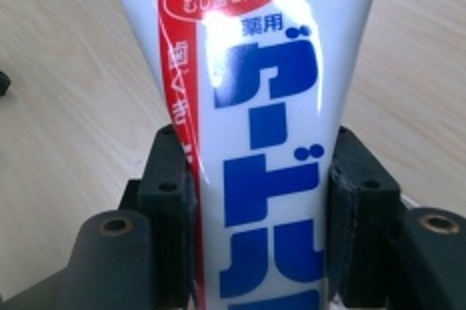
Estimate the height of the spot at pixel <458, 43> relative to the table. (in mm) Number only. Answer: 0
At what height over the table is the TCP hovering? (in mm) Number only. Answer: 182
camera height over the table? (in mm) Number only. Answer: 278
